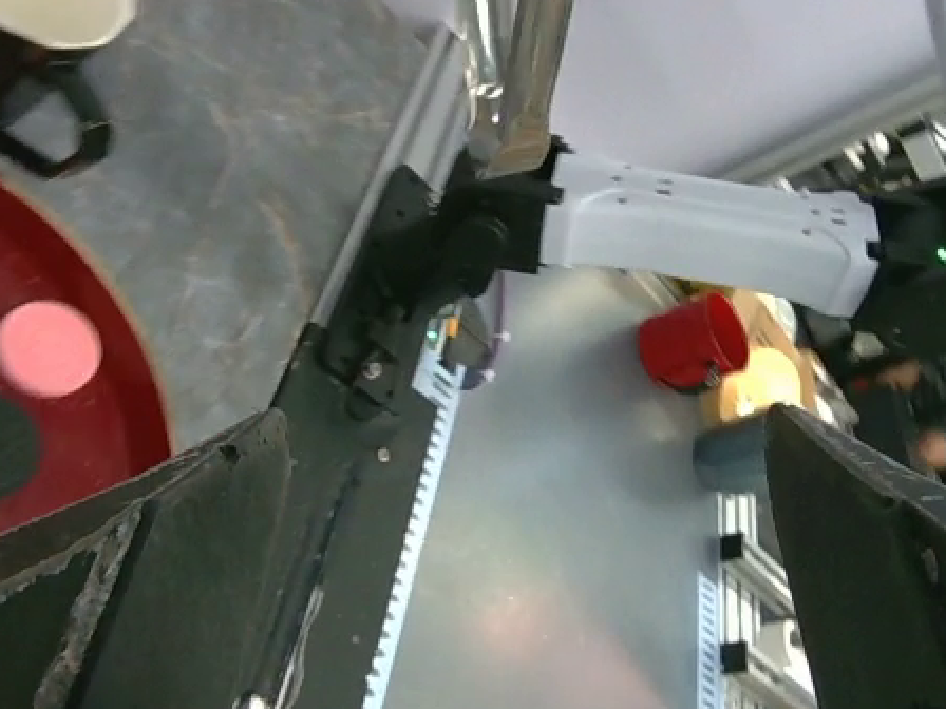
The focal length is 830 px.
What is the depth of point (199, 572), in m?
0.109
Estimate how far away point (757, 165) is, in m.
0.826
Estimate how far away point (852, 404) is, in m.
3.228
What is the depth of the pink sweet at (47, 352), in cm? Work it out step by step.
Real size ≈ 4.5 cm
Endpoints: (47, 300), (47, 397)
Apparent size = 397 - 300 = 97 px
Distance = focal length × real size / apparent size = 830 × 4.5 / 97 = 38.5 cm
